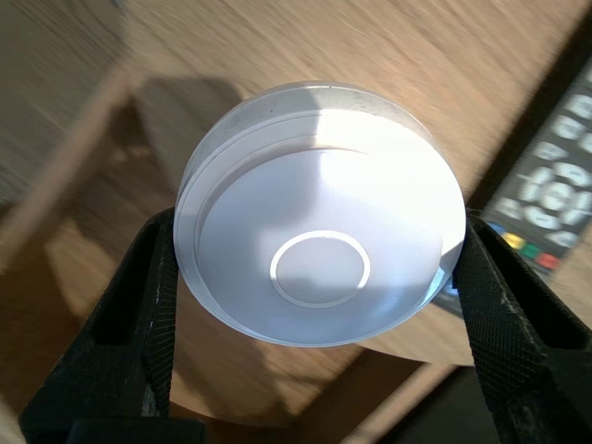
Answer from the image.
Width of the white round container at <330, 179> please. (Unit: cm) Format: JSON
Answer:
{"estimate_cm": 6.9}
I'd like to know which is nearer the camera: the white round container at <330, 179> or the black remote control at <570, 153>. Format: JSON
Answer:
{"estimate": "white round container"}
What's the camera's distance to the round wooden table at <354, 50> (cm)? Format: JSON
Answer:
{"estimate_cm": 18.5}
